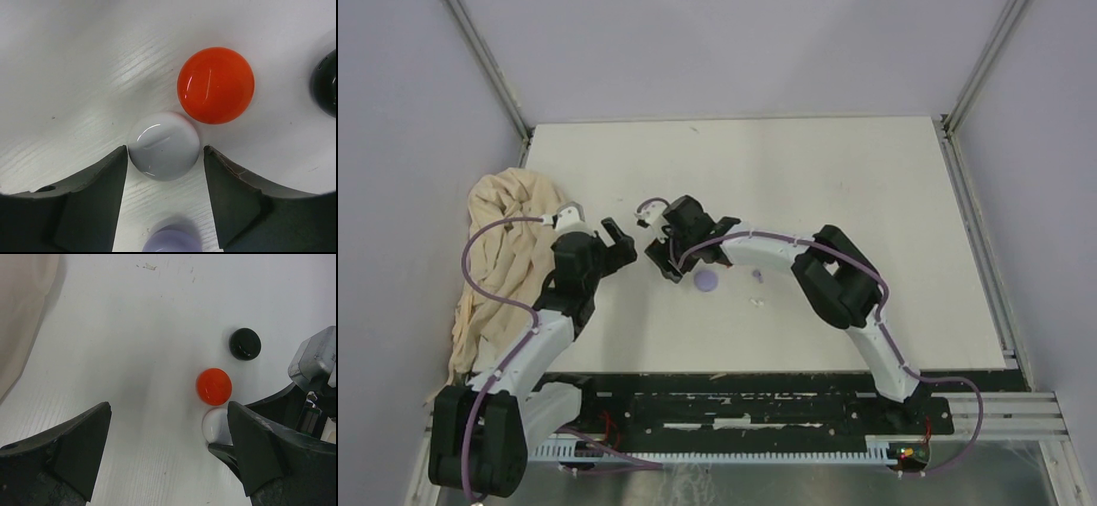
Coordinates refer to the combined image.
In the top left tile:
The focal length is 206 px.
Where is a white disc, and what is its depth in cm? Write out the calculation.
Position in the image: (164, 142)
Edges: (139, 121), (188, 170)
Apparent span = √((188 − 139)² + (170 − 121)²) = 69 px
Physical span ≈ 4.9 cm
Depth = focal length × physical span / apparent span = 206 × 4.9 / 69 = 14.6 cm
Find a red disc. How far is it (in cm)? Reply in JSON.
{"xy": [215, 85], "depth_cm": 12.5}
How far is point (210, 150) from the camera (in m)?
0.13
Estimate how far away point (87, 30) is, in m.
0.14
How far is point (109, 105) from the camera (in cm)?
15.2
